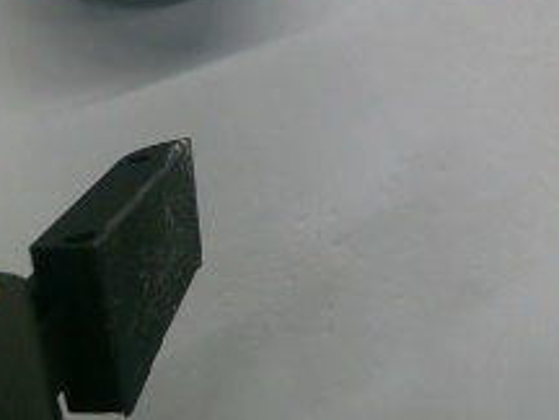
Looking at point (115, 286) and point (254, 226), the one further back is point (254, 226).
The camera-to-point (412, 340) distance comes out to 14 cm.
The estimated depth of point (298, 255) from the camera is 16 cm.
